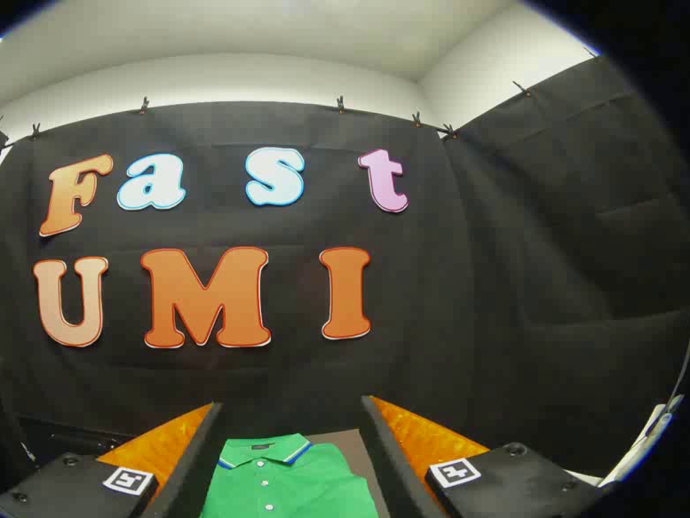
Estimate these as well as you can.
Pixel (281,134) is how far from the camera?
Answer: 111.2 centimeters
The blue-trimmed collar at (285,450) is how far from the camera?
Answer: 35.4 centimeters
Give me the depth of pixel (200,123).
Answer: 99.3 centimeters
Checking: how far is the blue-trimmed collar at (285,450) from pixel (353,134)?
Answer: 135.5 centimeters
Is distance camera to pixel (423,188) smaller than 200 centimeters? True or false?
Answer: true
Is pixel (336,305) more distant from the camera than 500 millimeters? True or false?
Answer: true
